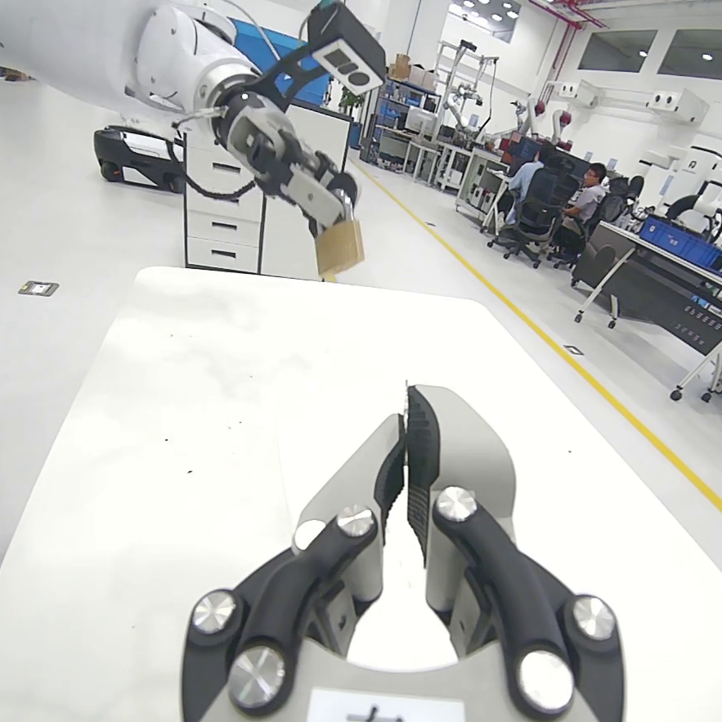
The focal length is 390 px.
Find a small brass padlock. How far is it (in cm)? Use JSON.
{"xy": [338, 247], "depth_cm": 30.4}
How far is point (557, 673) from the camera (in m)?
0.054
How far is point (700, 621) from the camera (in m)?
0.316
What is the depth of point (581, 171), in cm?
425.8
